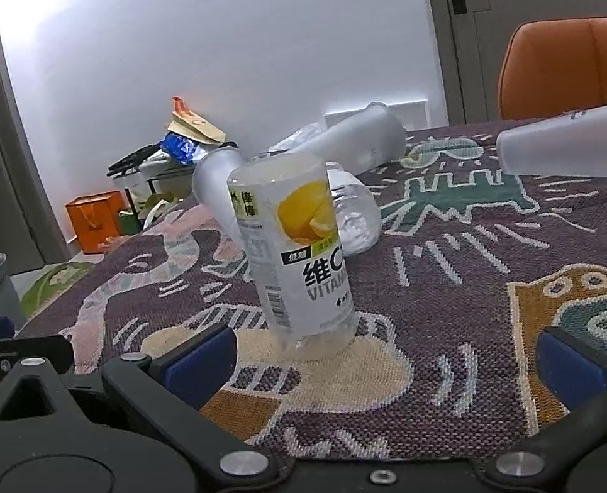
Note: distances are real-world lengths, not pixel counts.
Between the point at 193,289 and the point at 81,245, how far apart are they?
2.67 meters

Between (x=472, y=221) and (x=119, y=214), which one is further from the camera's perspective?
(x=119, y=214)

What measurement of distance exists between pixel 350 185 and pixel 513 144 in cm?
20.0

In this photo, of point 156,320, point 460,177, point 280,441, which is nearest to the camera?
point 280,441

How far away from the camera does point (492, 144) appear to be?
22.85 inches

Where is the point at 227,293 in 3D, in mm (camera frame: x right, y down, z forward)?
(-70, 43, 423)

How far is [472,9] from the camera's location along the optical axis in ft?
5.20

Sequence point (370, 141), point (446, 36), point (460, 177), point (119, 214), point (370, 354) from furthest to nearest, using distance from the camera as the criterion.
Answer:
point (119, 214) > point (446, 36) > point (370, 141) > point (460, 177) > point (370, 354)

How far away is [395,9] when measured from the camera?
1.69 meters

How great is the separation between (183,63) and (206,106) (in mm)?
245

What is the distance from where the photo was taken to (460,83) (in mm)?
1746

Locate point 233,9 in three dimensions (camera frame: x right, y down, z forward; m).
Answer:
(-0.348, -1.043, 1.899)

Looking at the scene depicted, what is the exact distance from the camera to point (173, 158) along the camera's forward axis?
2.16 metres

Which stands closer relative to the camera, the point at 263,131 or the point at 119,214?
the point at 263,131

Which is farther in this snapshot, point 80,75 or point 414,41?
point 80,75

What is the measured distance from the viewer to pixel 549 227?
0.37 meters

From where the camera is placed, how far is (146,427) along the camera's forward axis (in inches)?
2.90

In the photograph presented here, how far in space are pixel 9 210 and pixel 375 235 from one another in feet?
9.89

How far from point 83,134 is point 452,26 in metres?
2.07

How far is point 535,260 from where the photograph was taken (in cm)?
33.5

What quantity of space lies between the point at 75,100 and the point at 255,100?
1159 mm

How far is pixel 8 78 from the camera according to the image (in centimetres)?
230.9

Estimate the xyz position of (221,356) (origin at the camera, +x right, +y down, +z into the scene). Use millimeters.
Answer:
(-24, 31, 129)
